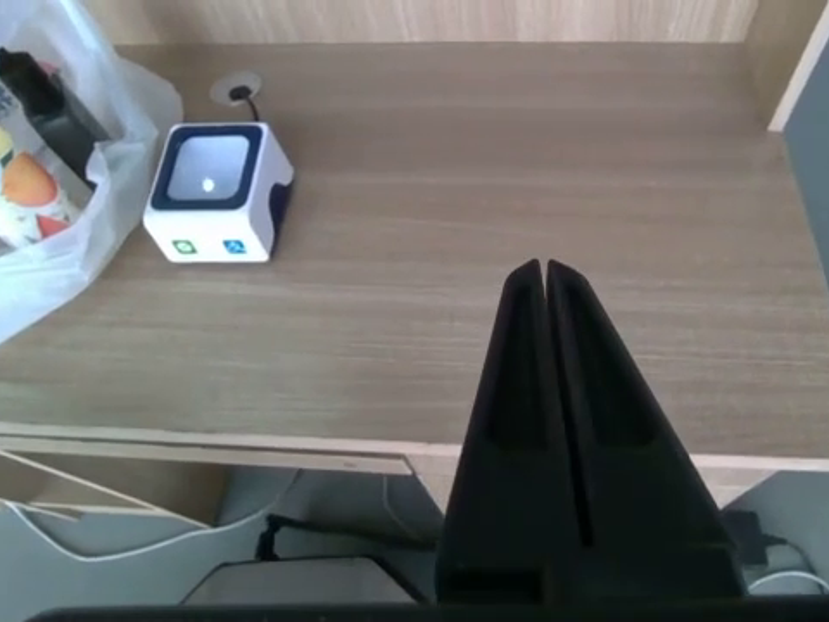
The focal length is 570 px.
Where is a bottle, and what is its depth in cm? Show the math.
Location: (59, 118)
Edges: (31, 123), (69, 90)
Size in the image = √((69 - 31)² + (123 - 90)²) = 50 px
Physical size ≈ 4.2 cm
Distance = focal length · physical size / size in the image = 570 · 4.2 / 50 = 47.9 cm
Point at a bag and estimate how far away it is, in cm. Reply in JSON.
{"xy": [6, 285], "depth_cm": 43.5}
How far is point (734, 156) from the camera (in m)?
0.564
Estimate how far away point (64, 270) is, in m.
0.454
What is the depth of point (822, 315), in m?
0.477
